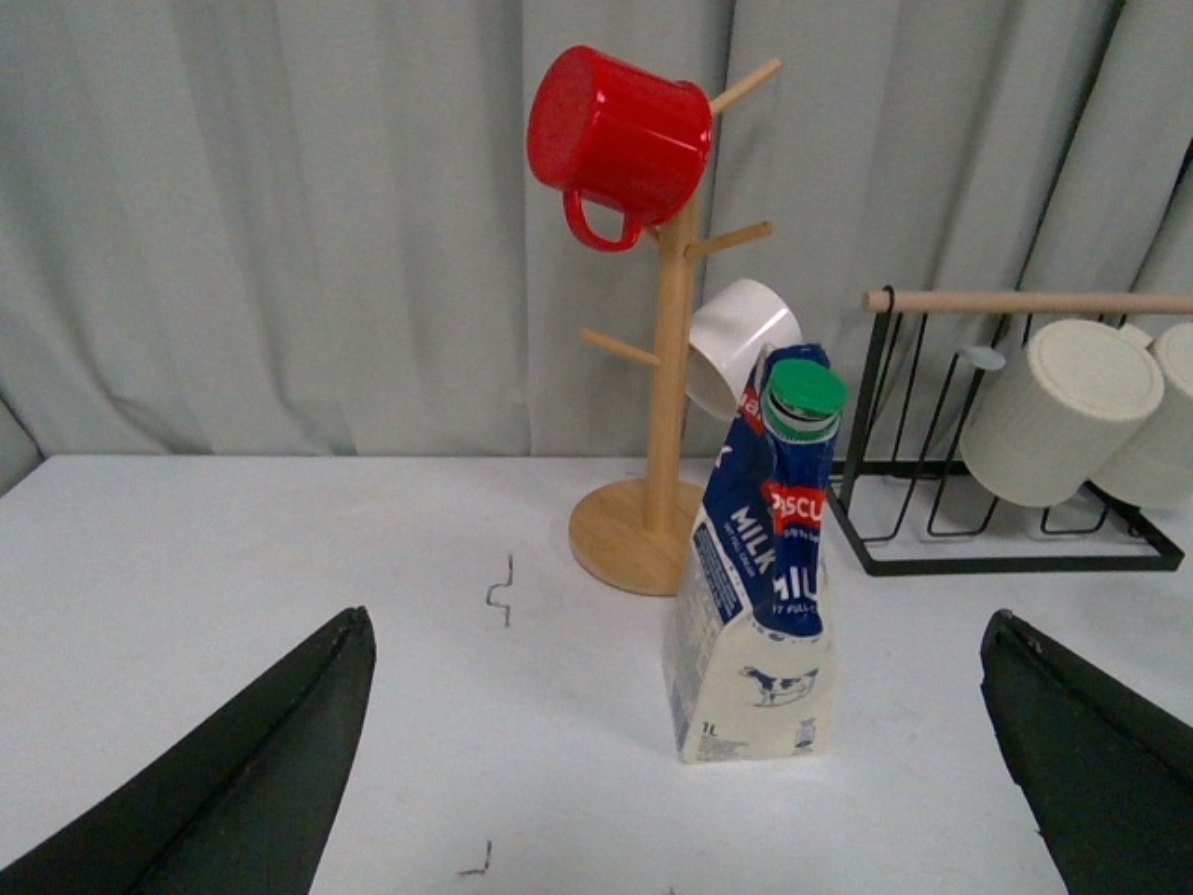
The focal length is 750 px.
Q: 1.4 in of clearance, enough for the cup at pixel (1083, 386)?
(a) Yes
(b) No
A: (b) No
